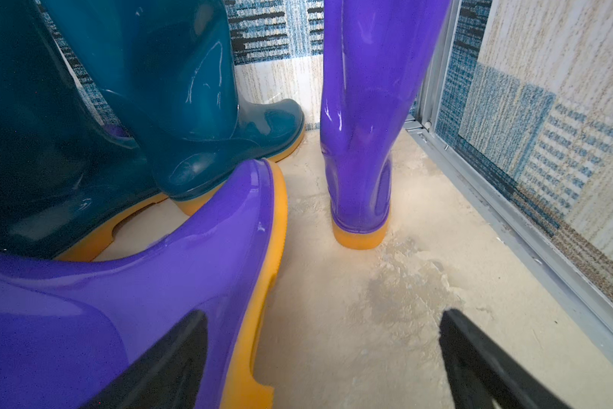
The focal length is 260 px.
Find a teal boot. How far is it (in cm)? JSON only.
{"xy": [137, 12], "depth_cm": 19.8}
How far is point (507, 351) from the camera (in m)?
0.187
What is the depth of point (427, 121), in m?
0.488
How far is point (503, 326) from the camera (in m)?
0.199
